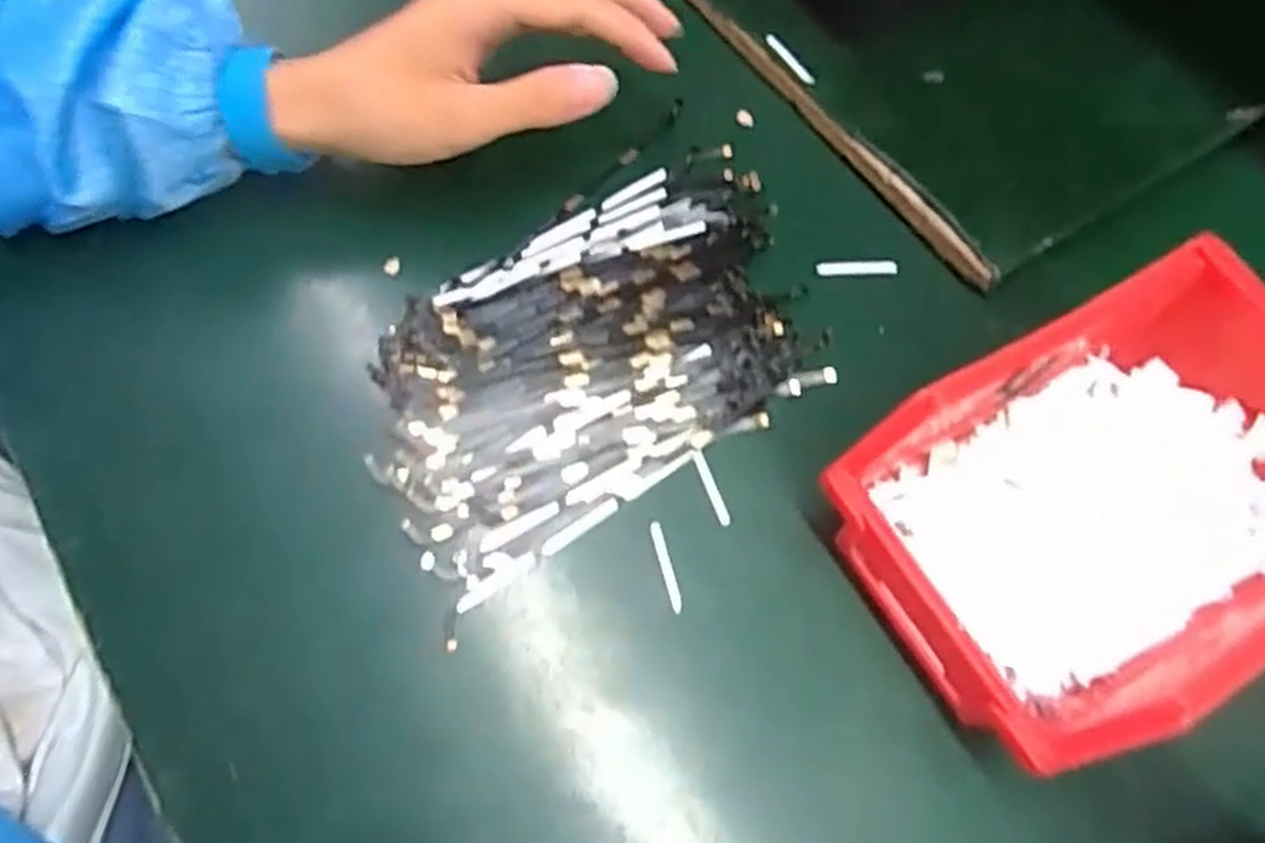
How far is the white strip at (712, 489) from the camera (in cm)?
33.4
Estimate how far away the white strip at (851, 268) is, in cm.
37.3
